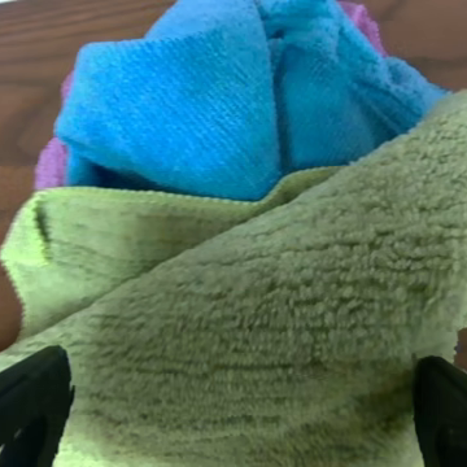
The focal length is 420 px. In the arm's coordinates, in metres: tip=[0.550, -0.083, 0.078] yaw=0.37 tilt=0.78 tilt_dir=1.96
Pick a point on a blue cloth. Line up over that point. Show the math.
Blue cloth: at (254, 95)
Spot straight below the gripper: (240, 386)
Offset right in the image ≈ 0.004 m
Offset up in the image ≈ 0.085 m
Image right, in the arm's axes = (cos(yaw), sin(yaw)) = (cos(0.37), sin(0.37)) = (0.932, 0.362)
Image up, in the arm's axes = (-sin(yaw), cos(yaw)) = (-0.362, 0.932)
Move = offset right * image right + offset up * image up = 0.004 * (0.932, 0.362) + 0.085 * (-0.362, 0.932) = (-0.027, 0.081) m
Target = tip + move = (0.550, -0.083) + (-0.027, 0.081) = (0.523, -0.002) m
Length of the move = sqrt((-0.027)^2 + 0.081^2) = 0.085 m
Lined up before moving (within 0.02 m)? 0.085 >= 0.02, so no
